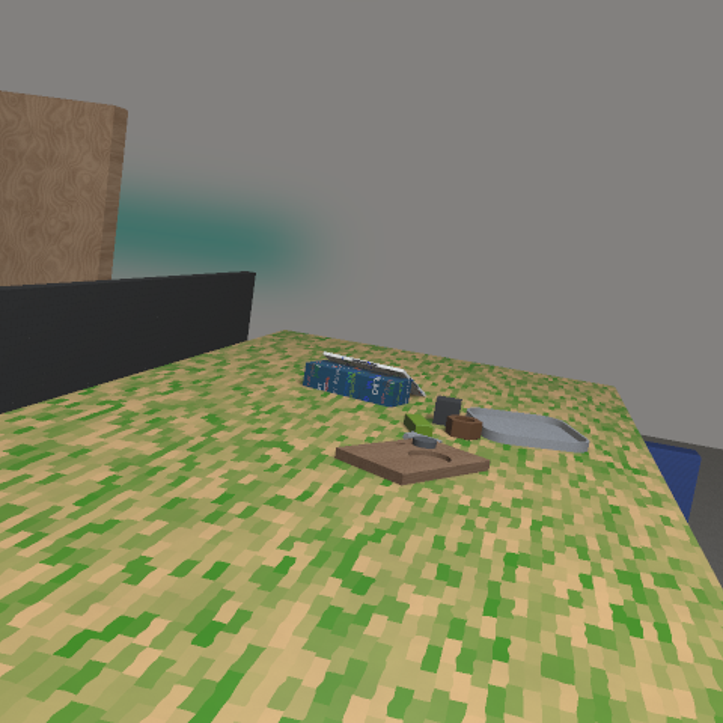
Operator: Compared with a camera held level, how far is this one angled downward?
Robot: about 9°
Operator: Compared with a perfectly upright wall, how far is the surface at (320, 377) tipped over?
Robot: about 0°
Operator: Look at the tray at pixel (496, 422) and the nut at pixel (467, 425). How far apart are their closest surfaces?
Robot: about 0.8 cm
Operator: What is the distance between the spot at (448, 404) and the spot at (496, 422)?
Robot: about 9.4 cm
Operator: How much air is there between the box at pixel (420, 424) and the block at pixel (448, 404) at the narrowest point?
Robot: about 3.1 cm
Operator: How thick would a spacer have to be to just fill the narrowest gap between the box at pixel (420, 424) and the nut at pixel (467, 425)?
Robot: about 2.7 cm
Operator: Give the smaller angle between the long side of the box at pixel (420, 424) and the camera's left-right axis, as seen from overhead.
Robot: about 80°
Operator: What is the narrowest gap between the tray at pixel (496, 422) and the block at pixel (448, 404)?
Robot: about 1.7 cm
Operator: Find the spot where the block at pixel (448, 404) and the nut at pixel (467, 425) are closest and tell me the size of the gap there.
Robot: about 1.7 cm
